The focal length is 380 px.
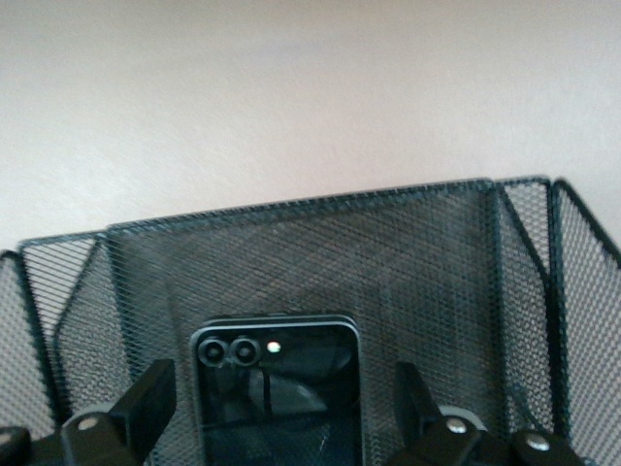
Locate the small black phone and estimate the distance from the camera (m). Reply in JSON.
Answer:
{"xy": [276, 388], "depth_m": 0.154}

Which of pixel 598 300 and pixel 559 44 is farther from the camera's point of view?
pixel 559 44

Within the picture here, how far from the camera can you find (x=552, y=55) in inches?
8.55

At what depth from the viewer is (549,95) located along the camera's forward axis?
0.219 m

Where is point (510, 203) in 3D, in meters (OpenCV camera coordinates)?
(0.106, -0.017, 0.200)

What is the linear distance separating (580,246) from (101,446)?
170mm

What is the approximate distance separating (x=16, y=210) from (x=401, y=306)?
9.96 inches

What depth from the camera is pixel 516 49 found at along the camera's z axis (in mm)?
218

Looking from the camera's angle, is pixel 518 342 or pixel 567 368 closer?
pixel 567 368

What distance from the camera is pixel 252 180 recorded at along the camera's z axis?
0.231 metres

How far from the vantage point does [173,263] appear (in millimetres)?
234

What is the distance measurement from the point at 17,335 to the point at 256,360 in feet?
0.364

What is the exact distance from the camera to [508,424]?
22.4 cm

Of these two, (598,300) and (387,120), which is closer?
(598,300)

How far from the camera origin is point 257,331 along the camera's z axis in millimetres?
152

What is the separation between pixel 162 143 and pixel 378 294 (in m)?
0.163

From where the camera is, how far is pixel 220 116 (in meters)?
0.228

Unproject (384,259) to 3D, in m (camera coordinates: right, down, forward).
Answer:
(0.044, 0.015, 0.229)
